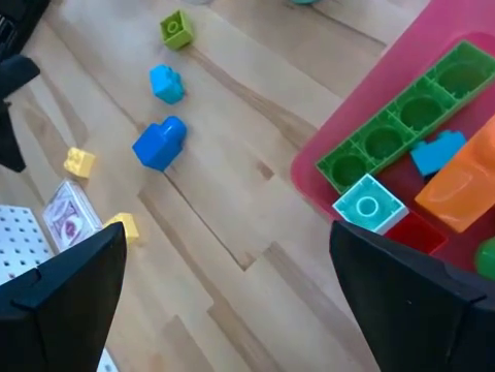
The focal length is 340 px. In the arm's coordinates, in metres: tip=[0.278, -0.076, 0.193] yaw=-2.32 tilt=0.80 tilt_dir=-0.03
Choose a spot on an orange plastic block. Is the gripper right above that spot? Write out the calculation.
Orange plastic block: pixel (492, 163)
Where the gripper would land: (354, 250)
Error right in the image ≈ 0.085 m
Error up in the image ≈ 0.042 m
Image right, in the arm's axes = (cos(yaw), sin(yaw)) = (cos(-2.32), sin(-2.32)) = (-0.681, -0.732)
Image up, in the arm's axes = (-sin(yaw), cos(yaw)) = (0.732, -0.681)
Move = error right · image right + error up · image up = 0.085 · (-0.681, -0.732) + 0.042 · (0.732, -0.681) = (-0.027, -0.091) m
New position = tip + move = (0.278, -0.076) + (-0.027, -0.091) = (0.251, -0.167) m
Distance to move = √((-0.027)² + (-0.091)²) = 0.095 m
Lined up (within 0.02 m)? 0.095 ≥ 0.02, so no
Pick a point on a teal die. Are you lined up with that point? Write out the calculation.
Teal die: pixel (368, 207)
Where the gripper would land: (354, 250)
Error right in the image ≈ 0.021 m
Error up in the image ≈ 0.027 m
Image right, in the arm's axes = (cos(yaw), sin(yaw)) = (cos(-2.32), sin(-2.32)) = (-0.681, -0.732)
Image up, in the arm's axes = (-sin(yaw), cos(yaw)) = (0.732, -0.681)
Move = error right · image right + error up · image up = 0.021 · (-0.681, -0.732) + 0.027 · (0.732, -0.681) = (0.005, -0.034) m
New position = tip + move = (0.278, -0.076) + (0.005, -0.034) = (0.283, -0.110) m
Distance to move = √(0.005² + (-0.034)²) = 0.034 m
Lined up (within 0.02 m)? 0.034 ≥ 0.02, so no
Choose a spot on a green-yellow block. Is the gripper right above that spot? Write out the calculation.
Green-yellow block: pixel (176, 25)
Where the gripper would land: (354, 250)
Error right in the image ≈ -0.163 m
Error up in the image ≈ 0.254 m
Image right, in the arm's axes = (cos(yaw), sin(yaw)) = (cos(-2.32), sin(-2.32)) = (-0.681, -0.732)
Image up, in the arm's axes = (-sin(yaw), cos(yaw)) = (0.732, -0.681)
Move = error right · image right + error up · image up = -0.163 · (-0.681, -0.732) + 0.254 · (0.732, -0.681) = (0.297, -0.054) m
New position = tip + move = (0.278, -0.076) + (0.297, -0.054) = (0.575, -0.130) m
Distance to move = √(0.297² + (-0.054)²) = 0.302 m
Lined up (within 0.02 m)? 0.302 ≥ 0.02, so no
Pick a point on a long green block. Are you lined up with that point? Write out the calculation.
Long green block: pixel (467, 70)
Where the gripper would land: (354, 250)
Error right in the image ≈ 0.087 m
Error up in the image ≈ 0.118 m
Image right, in the arm's axes = (cos(yaw), sin(yaw)) = (cos(-2.32), sin(-2.32)) = (-0.681, -0.732)
Image up, in the arm's axes = (-sin(yaw), cos(yaw)) = (0.732, -0.681)
Move = error right · image right + error up · image up = 0.087 · (-0.681, -0.732) + 0.118 · (0.732, -0.681) = (0.027, -0.144) m
New position = tip + move = (0.278, -0.076) + (0.027, -0.144) = (0.305, -0.220) m
Distance to move = √(0.027² + (-0.144)²) = 0.147 m
Lined up (within 0.02 m)? 0.147 ≥ 0.02, so no
